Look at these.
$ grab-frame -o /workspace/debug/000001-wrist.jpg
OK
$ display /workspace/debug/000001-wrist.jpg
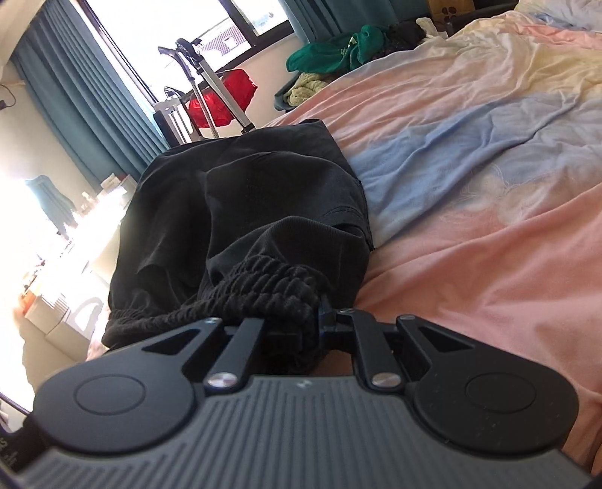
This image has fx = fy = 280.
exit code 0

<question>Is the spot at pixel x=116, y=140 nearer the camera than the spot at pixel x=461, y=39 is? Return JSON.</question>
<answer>{"answer": false}</answer>
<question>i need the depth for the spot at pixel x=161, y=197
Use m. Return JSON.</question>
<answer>{"answer_m": 0.4}</answer>
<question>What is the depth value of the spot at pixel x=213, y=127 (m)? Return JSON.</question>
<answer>{"answer_m": 1.2}</answer>
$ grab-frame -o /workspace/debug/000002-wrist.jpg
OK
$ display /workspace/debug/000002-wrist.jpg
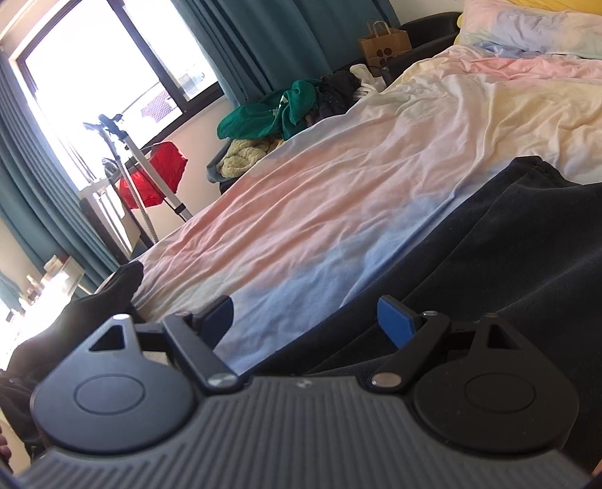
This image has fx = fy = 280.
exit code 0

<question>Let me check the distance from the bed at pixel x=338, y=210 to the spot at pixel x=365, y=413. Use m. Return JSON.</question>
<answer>{"answer_m": 0.4}</answer>
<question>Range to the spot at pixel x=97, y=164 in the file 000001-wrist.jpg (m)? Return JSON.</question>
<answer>{"answer_m": 1.7}</answer>
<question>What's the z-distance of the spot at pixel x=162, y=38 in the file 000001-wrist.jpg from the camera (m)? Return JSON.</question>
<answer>{"answer_m": 1.5}</answer>
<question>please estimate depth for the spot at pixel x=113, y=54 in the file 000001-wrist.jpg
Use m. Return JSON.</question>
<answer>{"answer_m": 1.3}</answer>
